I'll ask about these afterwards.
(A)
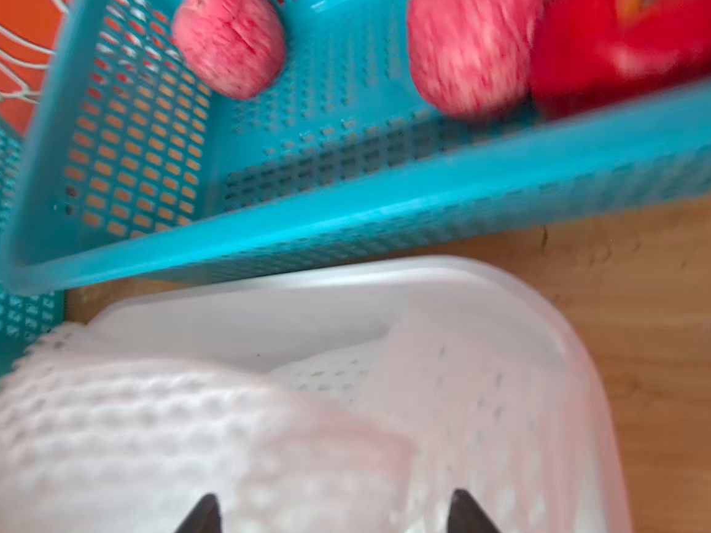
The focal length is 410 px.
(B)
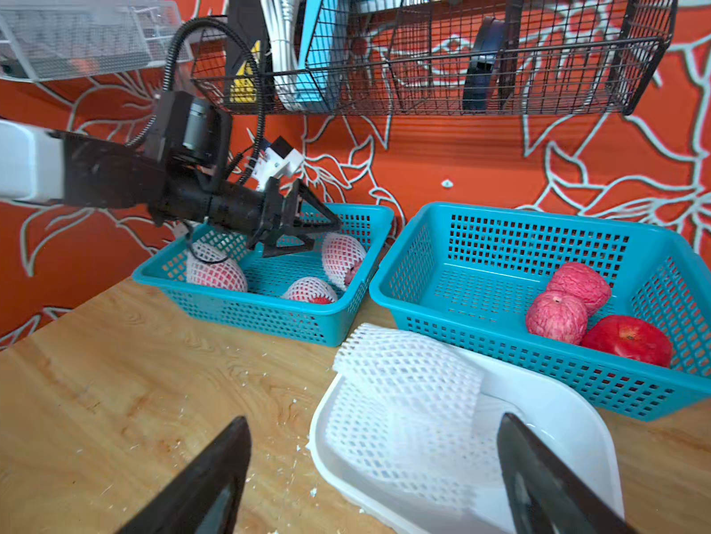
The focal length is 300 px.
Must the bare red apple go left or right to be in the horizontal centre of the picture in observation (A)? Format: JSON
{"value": "right"}
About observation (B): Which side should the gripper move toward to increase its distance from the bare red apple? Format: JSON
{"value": "left"}
